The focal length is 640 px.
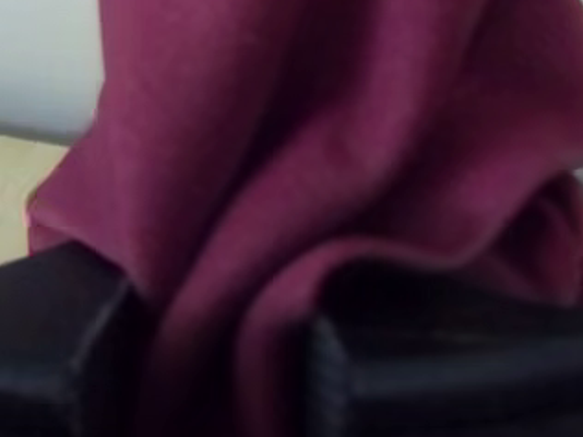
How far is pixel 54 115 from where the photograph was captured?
59.2 cm

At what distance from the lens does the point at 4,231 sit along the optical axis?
507mm

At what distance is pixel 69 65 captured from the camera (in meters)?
0.51

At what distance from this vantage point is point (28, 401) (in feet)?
0.14
